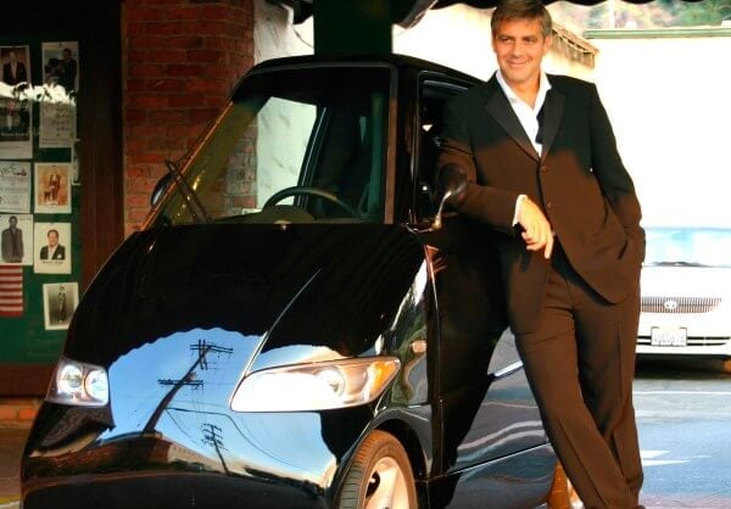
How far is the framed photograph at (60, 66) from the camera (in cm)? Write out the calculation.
Edge pixels: (67, 41), (67, 91)
Physical span ≈ 34.0 cm
Span in pixels = 91 − 41 = 50 px
Focal length ≈ 1620 px
Depth = focal length × physical span / span in pixels = 1620 × 34.0 / 50 = 1101.6 cm
